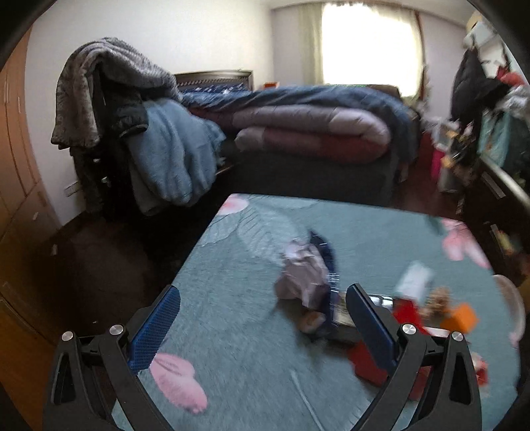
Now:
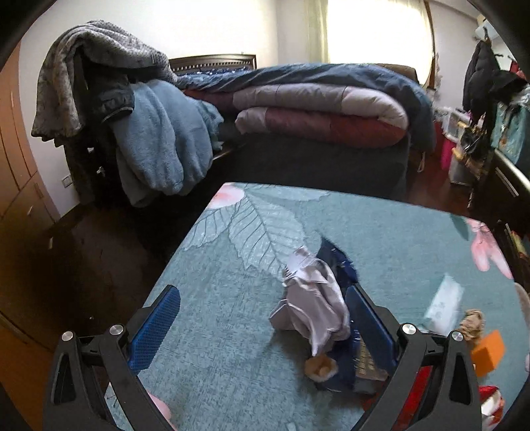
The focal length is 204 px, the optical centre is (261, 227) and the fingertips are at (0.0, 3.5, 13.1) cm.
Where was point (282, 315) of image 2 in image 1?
[281, 284]
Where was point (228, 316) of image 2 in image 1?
[240, 291]
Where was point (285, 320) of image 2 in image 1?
[284, 289]
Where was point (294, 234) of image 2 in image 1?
[290, 233]
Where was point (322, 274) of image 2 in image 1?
[309, 250]
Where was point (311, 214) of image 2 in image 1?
[303, 218]
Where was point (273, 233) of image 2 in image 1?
[273, 233]
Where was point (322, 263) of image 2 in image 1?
[310, 245]
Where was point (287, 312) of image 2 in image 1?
[284, 280]
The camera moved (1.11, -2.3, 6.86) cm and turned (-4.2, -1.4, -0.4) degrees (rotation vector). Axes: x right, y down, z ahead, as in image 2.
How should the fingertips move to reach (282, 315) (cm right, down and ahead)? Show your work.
Match in image 1: (281, 284)
Lens distortion: too large to triangulate
Depth ≈ 14.7 cm
Right of the camera ≈ 1.6 cm
Down from the camera ≈ 6.8 cm
Offset = (right, down, depth) - fingertips = (1.6, 6.8, 14.7) - (0.0, 3.5, 13.1) = (1.6, 3.3, 1.6) cm
Would the fingertips close on that exact spot? no
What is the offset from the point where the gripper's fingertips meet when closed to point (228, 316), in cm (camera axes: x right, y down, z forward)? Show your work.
Match in image 1: (240, 291)
Lens distortion: too large to triangulate
Depth ≈ 17.6 cm
Right of the camera ≈ -3.1 cm
Down from the camera ≈ 8.3 cm
Offset = (right, down, depth) - fingertips = (-3.1, 8.3, 17.6) - (0.0, 3.5, 13.1) = (-3.1, 4.8, 4.5) cm
Would the fingertips close on that exact spot? no
